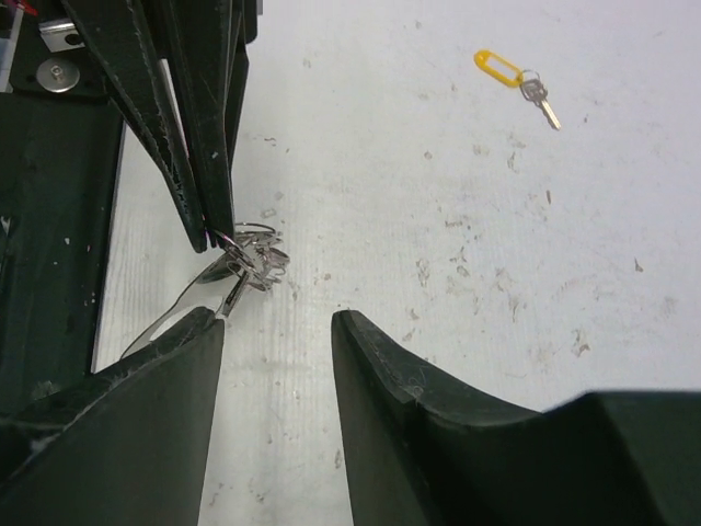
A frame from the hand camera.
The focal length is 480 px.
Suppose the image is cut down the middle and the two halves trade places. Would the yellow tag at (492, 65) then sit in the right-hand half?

No.

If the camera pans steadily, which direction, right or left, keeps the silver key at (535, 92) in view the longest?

Right.

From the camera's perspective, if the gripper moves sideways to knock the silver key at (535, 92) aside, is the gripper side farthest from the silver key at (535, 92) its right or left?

Left.

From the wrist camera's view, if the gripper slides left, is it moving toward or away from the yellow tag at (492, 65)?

Away from.

